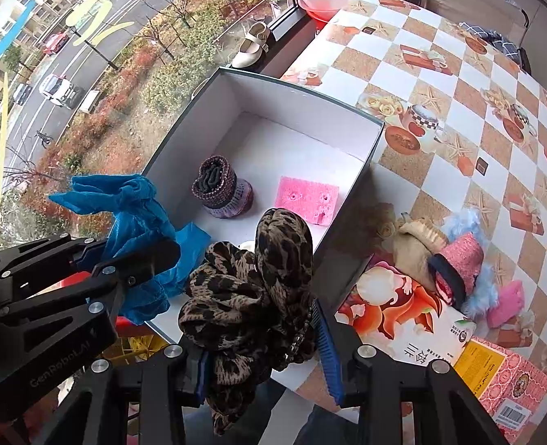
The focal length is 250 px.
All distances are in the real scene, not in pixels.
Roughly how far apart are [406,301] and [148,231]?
0.222 metres

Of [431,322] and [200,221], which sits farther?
[200,221]

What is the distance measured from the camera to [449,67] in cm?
30.1

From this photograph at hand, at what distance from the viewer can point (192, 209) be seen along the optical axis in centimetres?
33.7

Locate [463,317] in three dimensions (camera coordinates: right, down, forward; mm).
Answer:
(199, 95, 192)

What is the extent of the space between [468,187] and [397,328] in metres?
0.225

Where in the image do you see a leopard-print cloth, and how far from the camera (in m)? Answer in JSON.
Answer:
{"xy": [251, 282], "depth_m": 0.085}

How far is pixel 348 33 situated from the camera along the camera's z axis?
34.9cm

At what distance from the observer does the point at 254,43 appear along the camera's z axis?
760 millimetres

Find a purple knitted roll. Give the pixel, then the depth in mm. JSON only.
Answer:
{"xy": [221, 188], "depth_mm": 260}

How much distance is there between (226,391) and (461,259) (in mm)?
227

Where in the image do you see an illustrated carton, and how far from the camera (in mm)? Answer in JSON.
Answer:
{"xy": [402, 319], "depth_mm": 203}

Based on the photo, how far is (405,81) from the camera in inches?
12.38

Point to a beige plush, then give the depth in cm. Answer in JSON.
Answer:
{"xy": [415, 241], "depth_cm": 24.0}

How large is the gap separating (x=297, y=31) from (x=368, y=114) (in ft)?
3.279

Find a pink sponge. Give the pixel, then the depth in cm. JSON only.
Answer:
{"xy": [306, 200], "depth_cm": 28.5}

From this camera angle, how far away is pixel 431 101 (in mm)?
301

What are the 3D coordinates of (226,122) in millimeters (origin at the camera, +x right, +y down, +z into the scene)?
(-67, -143, 336)

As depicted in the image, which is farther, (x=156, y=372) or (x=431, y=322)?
(x=431, y=322)

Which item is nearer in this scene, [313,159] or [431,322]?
[431,322]

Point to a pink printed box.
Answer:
(508,376)

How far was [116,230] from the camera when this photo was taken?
0.128m

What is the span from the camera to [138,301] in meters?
0.129
